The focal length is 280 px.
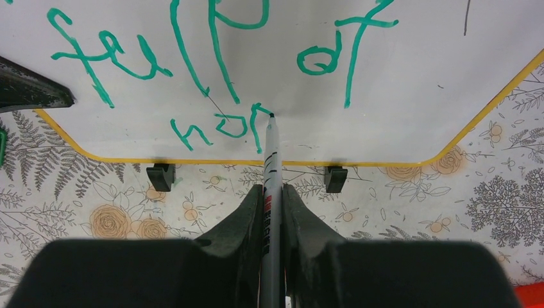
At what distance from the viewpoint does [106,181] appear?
0.856 ft

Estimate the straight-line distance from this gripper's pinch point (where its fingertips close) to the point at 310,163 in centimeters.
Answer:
9.8

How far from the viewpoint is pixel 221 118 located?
0.191 meters

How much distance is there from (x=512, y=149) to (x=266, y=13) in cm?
27.2

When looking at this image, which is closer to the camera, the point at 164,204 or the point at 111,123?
the point at 111,123

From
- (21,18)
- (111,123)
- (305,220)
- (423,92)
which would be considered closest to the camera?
(305,220)

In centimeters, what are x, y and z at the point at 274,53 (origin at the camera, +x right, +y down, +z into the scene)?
(0.0, -5.4, 14.5)

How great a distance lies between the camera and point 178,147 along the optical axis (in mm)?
220

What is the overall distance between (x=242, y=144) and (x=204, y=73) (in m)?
0.072

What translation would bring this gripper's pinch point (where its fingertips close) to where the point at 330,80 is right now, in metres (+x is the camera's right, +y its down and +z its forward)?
(0.033, -0.063, 0.012)

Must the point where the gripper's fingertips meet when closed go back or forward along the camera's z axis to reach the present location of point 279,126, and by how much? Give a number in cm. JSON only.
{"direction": "forward", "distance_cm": 4.8}

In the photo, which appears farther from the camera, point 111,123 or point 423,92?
point 111,123

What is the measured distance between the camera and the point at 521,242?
27.5cm

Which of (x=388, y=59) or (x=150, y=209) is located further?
(x=150, y=209)

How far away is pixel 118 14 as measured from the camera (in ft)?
0.413

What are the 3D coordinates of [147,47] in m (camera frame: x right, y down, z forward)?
(-0.065, -0.056, 0.142)

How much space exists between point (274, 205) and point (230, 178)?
0.469 feet

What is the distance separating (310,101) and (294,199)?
79 mm

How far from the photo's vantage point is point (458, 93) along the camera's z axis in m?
0.169

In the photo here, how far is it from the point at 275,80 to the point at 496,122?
228 mm

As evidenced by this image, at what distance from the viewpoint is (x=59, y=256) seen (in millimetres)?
33

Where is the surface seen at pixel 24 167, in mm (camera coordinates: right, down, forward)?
(-235, 9, 258)

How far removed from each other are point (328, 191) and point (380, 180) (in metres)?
0.057

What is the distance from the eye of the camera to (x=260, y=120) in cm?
19.3

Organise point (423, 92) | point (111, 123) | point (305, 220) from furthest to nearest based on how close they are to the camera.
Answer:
point (111, 123) > point (423, 92) > point (305, 220)

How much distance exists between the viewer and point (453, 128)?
0.198 metres

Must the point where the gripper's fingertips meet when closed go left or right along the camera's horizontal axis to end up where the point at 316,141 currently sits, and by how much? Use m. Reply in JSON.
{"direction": "right", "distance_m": 0.033}
